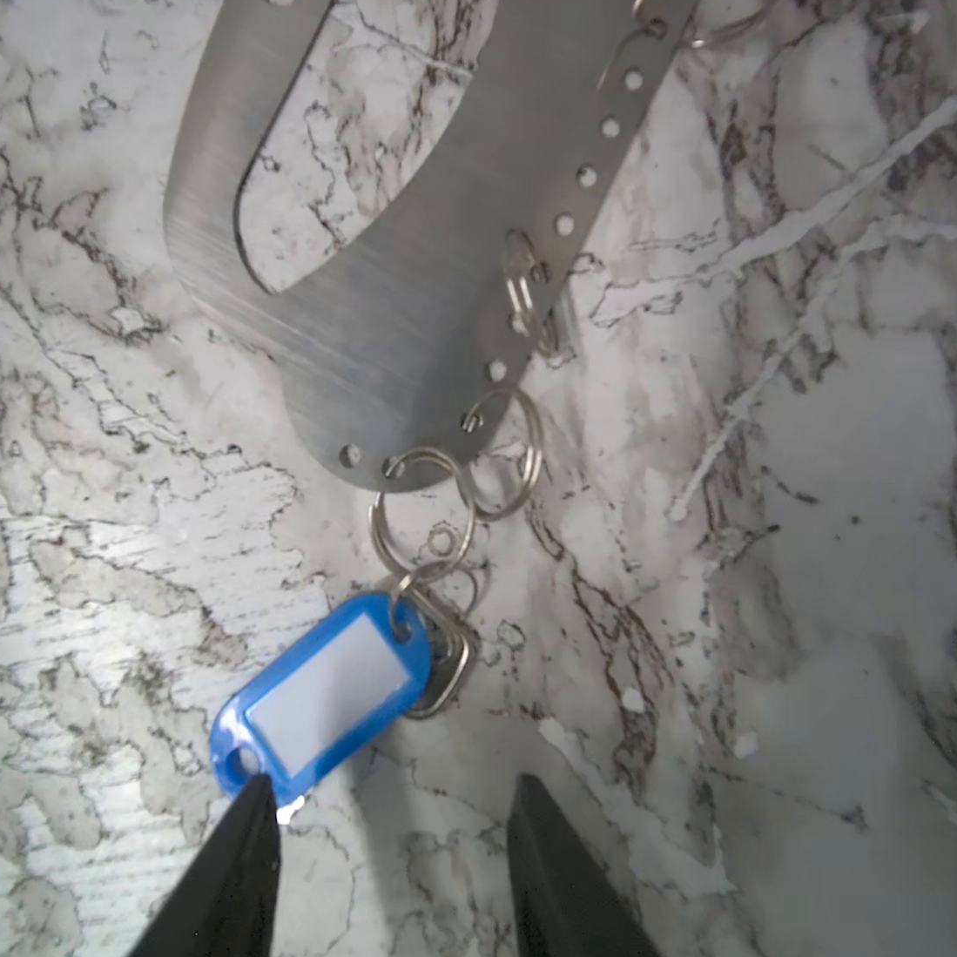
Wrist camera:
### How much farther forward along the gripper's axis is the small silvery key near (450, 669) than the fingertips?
26 mm

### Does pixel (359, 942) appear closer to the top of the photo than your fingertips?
no

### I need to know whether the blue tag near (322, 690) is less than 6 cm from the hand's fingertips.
yes

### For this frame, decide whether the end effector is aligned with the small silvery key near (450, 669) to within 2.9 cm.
yes

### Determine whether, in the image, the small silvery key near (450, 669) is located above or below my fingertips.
above

